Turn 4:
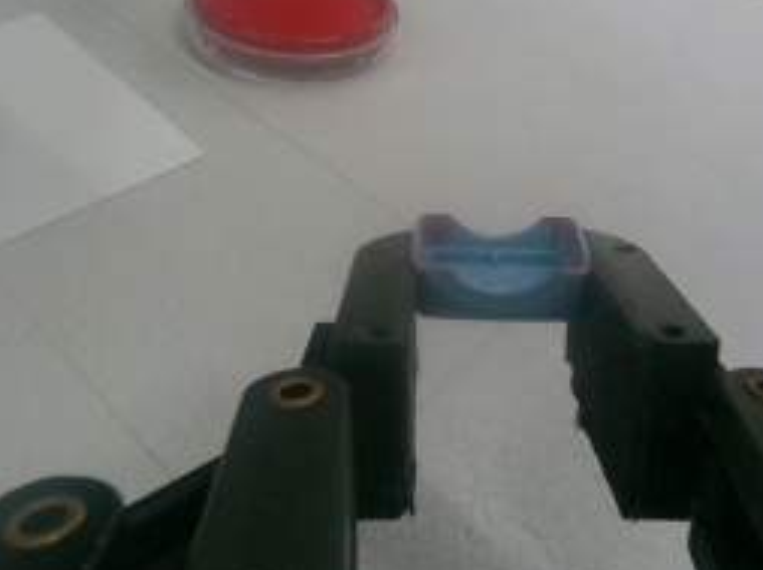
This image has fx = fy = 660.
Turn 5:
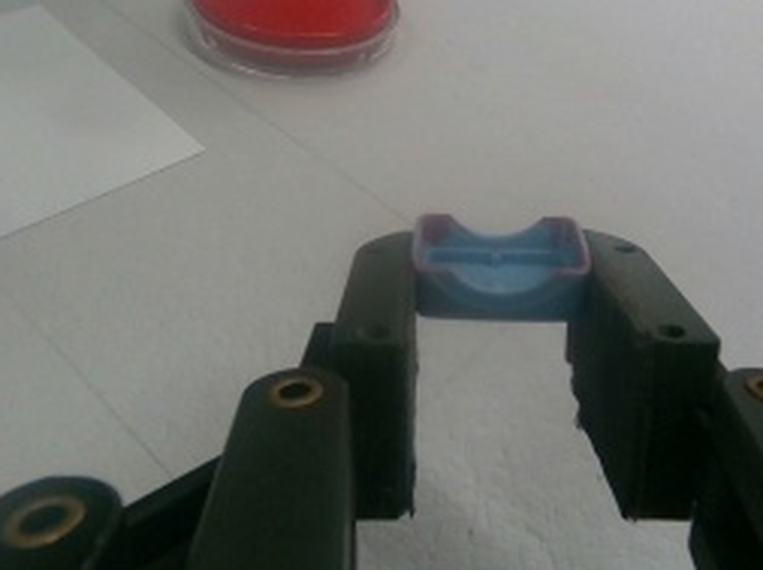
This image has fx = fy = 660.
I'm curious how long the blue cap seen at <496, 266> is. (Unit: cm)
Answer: 2.2 centimeters.
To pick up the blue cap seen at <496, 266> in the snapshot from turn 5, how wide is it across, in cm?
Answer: 1.0 centimeters.
